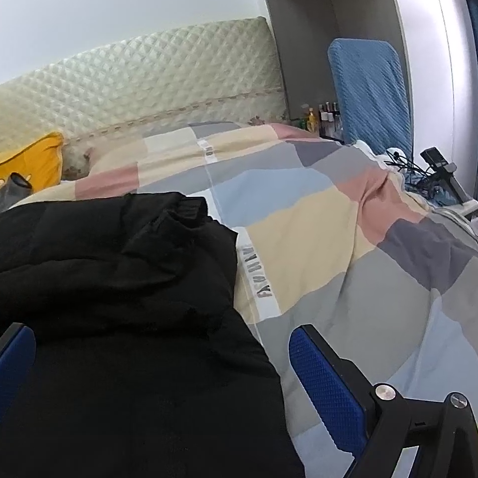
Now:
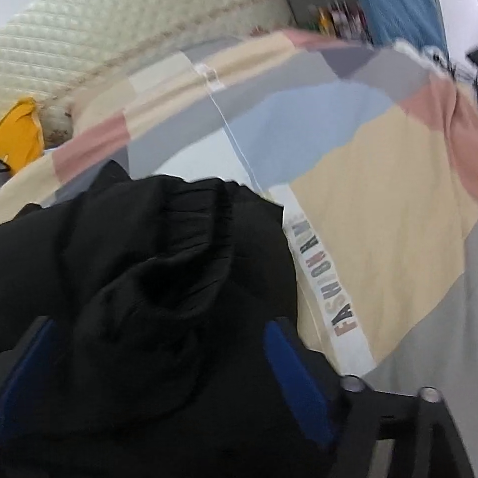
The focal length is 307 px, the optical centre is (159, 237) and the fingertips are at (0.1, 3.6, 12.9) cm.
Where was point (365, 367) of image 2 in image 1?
[275, 314]
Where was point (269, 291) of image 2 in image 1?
[218, 260]
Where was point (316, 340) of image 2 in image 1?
[246, 300]
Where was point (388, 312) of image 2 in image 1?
[292, 290]
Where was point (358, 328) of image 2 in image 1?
[272, 296]
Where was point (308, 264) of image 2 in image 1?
[247, 267]
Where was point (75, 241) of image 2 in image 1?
[130, 211]
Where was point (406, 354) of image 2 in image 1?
[299, 308]
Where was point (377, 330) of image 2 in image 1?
[284, 297]
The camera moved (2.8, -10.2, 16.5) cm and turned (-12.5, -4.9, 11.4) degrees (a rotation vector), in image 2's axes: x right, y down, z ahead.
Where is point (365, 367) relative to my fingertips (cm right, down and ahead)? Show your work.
In image 1: (275, 314)
Lens distortion: too large to triangulate
Depth by eye ≈ 16.1 cm
Right of the camera ≈ 14.1 cm
Down from the camera ≈ 8.9 cm
Offset = (right, down, depth) - fingertips = (14.1, 8.9, 16.1) - (0.1, 3.6, 12.9) = (14.0, 5.3, 3.2) cm
Between the fingers? no
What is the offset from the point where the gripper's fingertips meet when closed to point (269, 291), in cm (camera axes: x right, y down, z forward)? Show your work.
In image 1: (218, 260)
Lens distortion: small
Without the rotation = (218, 260) rotated by (12.5, 4.9, -11.4) degrees = (243, 178)
Parallax in y = 178 - 291 = -113 px
Pixels from centre = 178 - 237 = -59 px
Depth = (focal length × move down - pixels from centre × move ahead) / parallax = (307 × (-10.2) - (-59) × 16.5) / (-113) = (-3131.4 - (-973.5)) / (-113) = -2157.9 / (-113) = 19.1 cm
Right of the camera ≈ 7.2 cm
Down from the camera ≈ 3.6 cm
Offset = (right, down, depth) - fingertips = (7.2, 3.6, 19.1) - (0.1, 3.6, 12.9) = (7.1, 0.0, 6.2) cm
Between the fingers? no
